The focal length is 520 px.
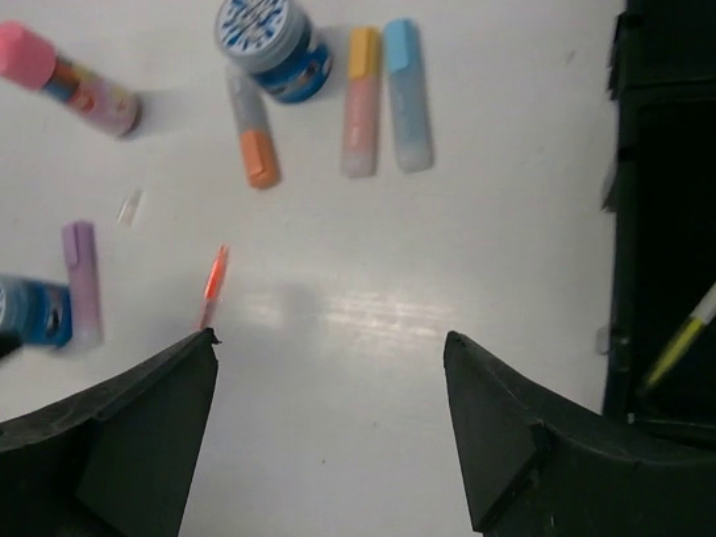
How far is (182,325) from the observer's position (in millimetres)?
421

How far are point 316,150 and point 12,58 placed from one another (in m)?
0.229

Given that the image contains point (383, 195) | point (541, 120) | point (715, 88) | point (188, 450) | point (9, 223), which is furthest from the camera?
point (9, 223)

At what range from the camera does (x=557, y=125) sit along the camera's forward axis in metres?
0.344

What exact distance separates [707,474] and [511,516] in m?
0.053

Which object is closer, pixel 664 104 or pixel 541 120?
pixel 664 104

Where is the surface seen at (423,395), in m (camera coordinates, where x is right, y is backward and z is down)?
(0.043, -0.344, 0.085)

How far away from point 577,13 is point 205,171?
0.306 meters

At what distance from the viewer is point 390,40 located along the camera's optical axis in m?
0.385

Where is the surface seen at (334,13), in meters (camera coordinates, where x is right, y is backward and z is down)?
(-0.019, -0.423, -0.208)

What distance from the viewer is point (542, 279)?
1.083ft

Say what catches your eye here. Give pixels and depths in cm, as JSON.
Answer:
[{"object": "tray", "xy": [686, 163], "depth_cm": 31.0}, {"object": "yellow pen", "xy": [706, 311], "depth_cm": 28.3}]

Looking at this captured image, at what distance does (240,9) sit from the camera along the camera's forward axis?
36.9 centimetres

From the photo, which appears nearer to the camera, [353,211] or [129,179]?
[353,211]

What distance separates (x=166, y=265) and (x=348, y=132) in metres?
0.192

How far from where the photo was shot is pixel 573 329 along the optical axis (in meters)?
0.318

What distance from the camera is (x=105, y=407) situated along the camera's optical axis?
8.9 centimetres

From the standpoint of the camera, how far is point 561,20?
0.356m
